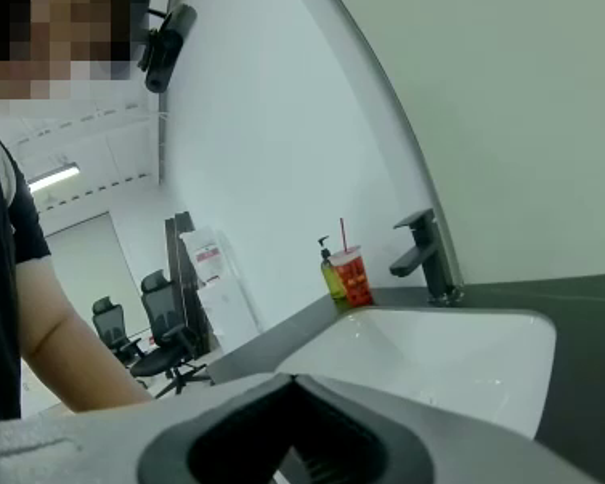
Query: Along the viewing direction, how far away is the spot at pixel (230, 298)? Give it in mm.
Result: 1786
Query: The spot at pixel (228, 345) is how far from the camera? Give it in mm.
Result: 1748
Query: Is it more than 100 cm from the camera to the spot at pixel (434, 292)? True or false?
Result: False.
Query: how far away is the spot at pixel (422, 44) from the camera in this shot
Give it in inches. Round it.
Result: 19
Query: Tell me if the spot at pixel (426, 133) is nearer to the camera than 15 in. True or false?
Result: False.
